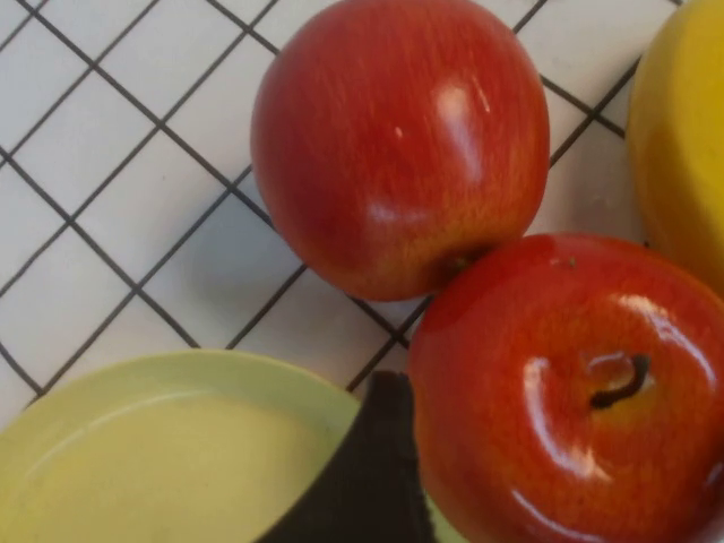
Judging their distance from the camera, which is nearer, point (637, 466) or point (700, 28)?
point (637, 466)

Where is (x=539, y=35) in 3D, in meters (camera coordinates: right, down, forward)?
(0.061, -0.083, 0.232)

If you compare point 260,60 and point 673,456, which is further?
point 260,60

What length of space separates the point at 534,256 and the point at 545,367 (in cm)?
2.5

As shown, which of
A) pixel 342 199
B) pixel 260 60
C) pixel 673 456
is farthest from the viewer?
pixel 260 60

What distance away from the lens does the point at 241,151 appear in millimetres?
243

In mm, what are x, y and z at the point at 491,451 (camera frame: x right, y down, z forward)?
(27, 34, 137)

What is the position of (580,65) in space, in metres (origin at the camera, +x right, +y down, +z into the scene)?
(0.074, -0.071, 0.227)

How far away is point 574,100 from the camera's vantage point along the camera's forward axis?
22.4 cm

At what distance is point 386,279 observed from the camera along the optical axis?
166mm

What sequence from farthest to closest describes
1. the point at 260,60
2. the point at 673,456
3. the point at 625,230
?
the point at 260,60, the point at 625,230, the point at 673,456

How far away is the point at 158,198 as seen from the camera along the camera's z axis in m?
0.24

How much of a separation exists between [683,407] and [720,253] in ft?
0.15

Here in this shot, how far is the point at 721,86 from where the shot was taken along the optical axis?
166 millimetres

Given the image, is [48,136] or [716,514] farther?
[48,136]

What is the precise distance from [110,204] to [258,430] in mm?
100

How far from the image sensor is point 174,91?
254 millimetres

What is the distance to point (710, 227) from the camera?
15.9 centimetres

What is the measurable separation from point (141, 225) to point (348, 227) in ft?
0.38

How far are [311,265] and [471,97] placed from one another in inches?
2.28

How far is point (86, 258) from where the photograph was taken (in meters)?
0.24

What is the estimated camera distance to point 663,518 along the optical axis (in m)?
0.13

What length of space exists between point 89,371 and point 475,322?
0.15 m
